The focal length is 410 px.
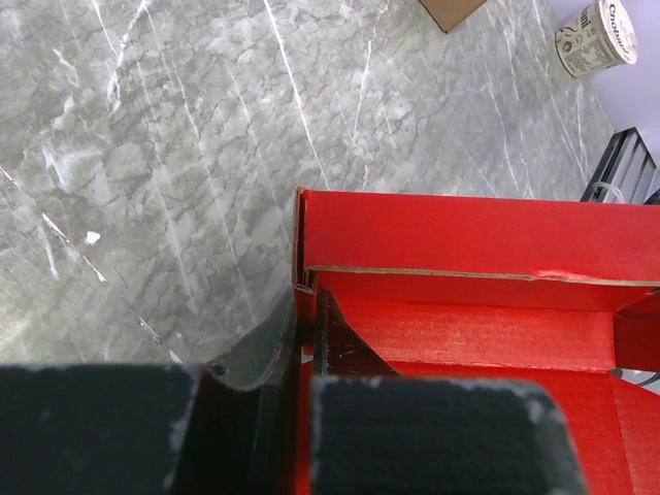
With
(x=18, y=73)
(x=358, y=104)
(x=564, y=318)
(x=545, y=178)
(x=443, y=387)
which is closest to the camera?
(x=443, y=387)

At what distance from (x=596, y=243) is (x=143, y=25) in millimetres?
239

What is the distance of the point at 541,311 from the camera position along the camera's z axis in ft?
0.504

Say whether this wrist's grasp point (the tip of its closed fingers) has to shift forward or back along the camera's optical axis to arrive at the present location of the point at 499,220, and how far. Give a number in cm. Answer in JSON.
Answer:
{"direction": "back", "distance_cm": 5.8}

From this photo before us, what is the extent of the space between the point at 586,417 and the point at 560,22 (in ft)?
1.795

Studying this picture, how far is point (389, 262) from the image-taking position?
86 mm

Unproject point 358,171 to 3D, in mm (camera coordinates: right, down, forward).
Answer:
(21, -55, 282)

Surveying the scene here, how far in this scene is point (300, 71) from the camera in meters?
0.270

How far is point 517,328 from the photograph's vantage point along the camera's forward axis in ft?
0.508

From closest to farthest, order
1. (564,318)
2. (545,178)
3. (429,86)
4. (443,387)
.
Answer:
(443,387) → (564,318) → (429,86) → (545,178)

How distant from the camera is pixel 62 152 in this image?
186 millimetres

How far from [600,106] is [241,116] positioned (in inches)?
20.64

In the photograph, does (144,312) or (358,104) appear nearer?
(144,312)

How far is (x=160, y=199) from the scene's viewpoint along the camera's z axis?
0.678 ft

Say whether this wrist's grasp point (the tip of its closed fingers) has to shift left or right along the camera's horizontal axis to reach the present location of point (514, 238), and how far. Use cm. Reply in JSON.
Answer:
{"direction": "right", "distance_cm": 4.7}

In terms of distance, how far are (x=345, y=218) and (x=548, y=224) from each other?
46 mm

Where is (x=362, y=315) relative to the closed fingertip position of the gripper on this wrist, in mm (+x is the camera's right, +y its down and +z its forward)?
(19, 7, 5)

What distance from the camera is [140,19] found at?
218mm

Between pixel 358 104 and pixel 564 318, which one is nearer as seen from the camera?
pixel 564 318

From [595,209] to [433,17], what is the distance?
1.100 ft

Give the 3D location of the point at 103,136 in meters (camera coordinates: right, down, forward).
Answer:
(-0.111, -0.056, 0.197)

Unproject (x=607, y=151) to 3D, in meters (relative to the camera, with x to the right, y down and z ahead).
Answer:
(0.368, -0.130, 0.526)

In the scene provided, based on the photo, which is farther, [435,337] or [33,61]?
[33,61]

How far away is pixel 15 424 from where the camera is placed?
0.102 feet

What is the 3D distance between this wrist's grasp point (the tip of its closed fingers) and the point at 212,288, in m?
0.085

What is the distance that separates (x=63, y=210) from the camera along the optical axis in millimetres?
183

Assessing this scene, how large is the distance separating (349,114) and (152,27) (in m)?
0.133
